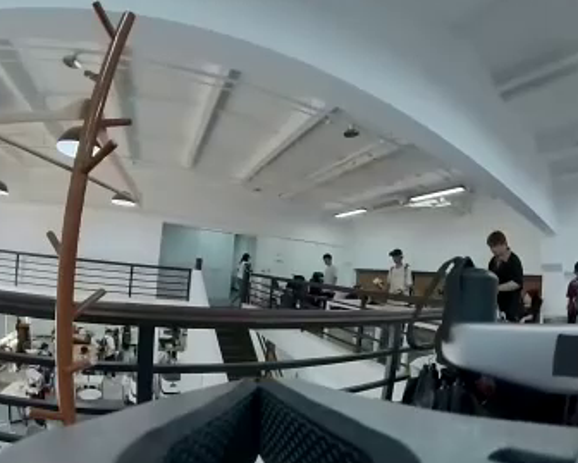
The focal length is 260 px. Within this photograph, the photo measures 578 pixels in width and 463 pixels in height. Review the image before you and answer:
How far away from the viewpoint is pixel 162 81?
11.055ft

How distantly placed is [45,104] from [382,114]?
5.180 metres

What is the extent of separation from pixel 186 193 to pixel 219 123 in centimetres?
259.8

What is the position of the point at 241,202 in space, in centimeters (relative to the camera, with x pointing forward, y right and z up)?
(731.7, -133.4, 84.8)

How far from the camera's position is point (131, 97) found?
3.591 meters

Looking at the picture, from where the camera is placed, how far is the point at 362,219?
25.665 feet

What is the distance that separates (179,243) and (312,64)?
6371mm

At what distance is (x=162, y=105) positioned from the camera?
3.933 m

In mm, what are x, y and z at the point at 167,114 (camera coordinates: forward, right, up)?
(4207, -2129, 2165)

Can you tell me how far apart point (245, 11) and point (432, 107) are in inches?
56.69

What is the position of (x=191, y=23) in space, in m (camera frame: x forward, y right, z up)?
(0.957, -0.403, 0.950)

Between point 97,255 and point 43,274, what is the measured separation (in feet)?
5.093

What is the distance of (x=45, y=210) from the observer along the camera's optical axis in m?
4.899

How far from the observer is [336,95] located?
1458 millimetres

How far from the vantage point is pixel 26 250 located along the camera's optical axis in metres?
4.571

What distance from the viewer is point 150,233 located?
6.190 m

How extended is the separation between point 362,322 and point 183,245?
21.116 feet

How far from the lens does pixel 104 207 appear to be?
18.495 feet

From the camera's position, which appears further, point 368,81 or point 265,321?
point 368,81

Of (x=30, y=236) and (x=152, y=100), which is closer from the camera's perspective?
(x=152, y=100)

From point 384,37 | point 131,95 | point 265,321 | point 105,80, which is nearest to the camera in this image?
point 105,80

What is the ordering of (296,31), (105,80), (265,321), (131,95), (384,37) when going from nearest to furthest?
(105,80), (265,321), (296,31), (384,37), (131,95)

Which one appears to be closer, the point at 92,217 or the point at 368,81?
the point at 368,81
